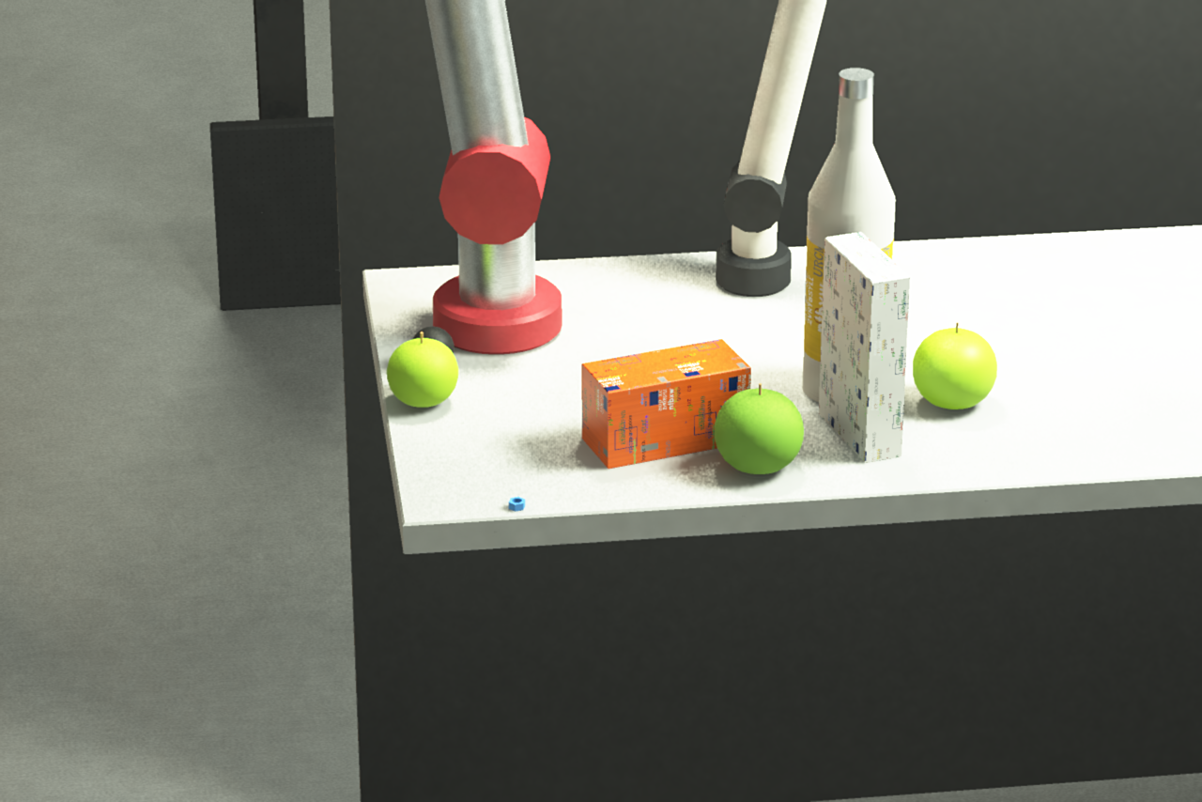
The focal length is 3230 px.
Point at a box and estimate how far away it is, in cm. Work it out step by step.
Position in the image: (864, 347)
Edge pixels: (860, 457), (868, 238)
Apparent size = sqrt((868 - 860)**2 + (457 - 238)**2) = 219 px
Physical size ~ 18.8 cm
Depth = focal length * physical size / apparent size = 3230 * 18.8 / 219 = 277.3 cm
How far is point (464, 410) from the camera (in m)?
2.87
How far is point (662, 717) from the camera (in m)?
3.74
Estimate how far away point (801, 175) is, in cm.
345.2
